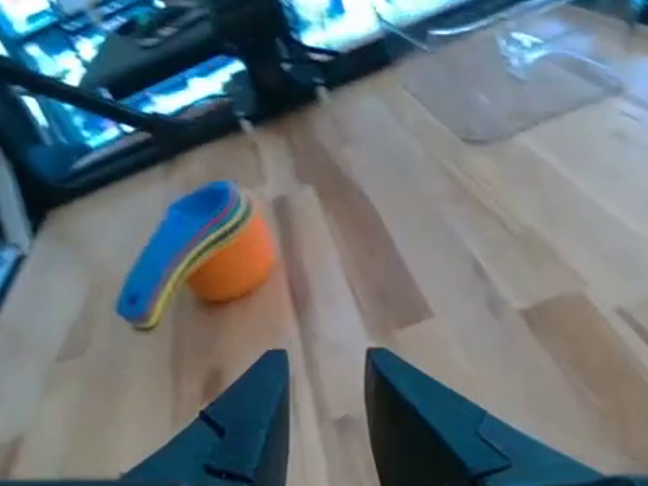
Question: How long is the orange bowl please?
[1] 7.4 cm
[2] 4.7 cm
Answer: [1] 7.4 cm

